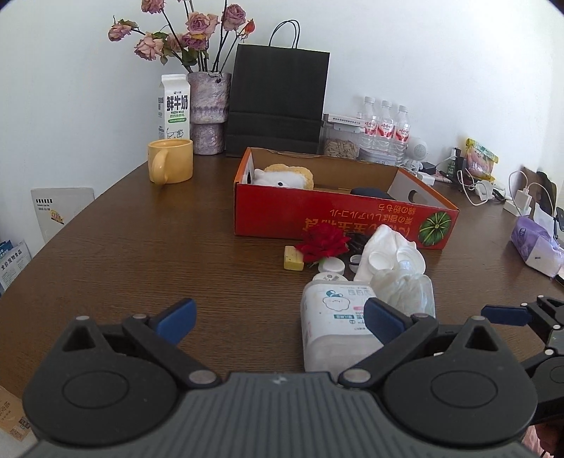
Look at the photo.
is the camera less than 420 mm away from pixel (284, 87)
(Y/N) N
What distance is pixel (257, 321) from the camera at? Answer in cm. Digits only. 22.1
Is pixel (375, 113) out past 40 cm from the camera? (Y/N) Y
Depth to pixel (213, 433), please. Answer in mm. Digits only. 40
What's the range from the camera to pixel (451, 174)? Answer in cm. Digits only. 81.8
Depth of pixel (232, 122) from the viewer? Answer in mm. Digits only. 664
